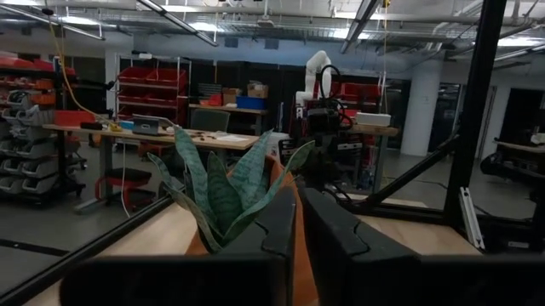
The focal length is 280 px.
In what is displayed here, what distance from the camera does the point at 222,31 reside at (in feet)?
15.454

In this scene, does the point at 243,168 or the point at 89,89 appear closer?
the point at 243,168

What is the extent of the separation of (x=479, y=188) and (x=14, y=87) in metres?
5.661

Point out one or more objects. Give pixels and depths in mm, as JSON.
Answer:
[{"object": "plant", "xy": [226, 191], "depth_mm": 298}]

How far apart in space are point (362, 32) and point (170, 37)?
3.321 meters

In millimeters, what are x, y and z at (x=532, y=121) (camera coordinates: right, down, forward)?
(4418, -577, 4667)

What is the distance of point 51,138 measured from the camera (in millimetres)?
2625

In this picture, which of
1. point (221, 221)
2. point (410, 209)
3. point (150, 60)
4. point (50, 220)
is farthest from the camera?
point (150, 60)

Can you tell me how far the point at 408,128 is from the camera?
15.963 feet

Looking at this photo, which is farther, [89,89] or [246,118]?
[246,118]

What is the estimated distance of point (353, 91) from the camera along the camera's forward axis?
3703 millimetres

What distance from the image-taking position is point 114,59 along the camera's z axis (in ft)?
15.257

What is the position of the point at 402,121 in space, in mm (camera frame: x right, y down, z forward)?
(2285, -602, 4901)

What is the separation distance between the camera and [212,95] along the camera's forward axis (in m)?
3.844

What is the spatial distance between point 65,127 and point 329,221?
2.863m

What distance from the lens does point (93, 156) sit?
3.985 metres

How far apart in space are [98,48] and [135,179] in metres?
3.618

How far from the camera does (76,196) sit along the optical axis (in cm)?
284.6
